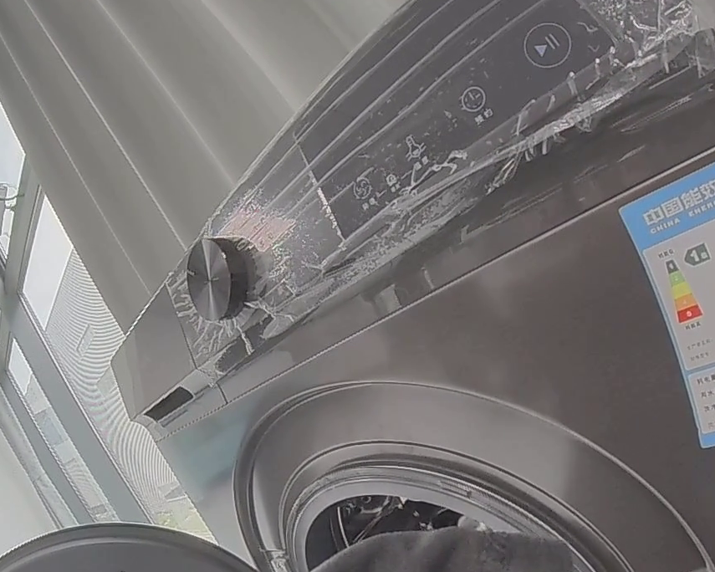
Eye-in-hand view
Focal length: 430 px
Q1. the depth at pixel 405,482 in inches?
A1. 10.7 inches

Q2. What distance is pixel 612,501 from the camera at in inches?
A2. 7.9 inches

Q3. Pixel 387,88 is how far from the camera in inches?
A3. 8.3 inches

Q4. From this vantage point, how far off is pixel 456,248 in inches?
A4. 8.3 inches

Q5. What depth would a depth sensor at the camera report for pixel 7,288 in inches?
A5. 89.4 inches

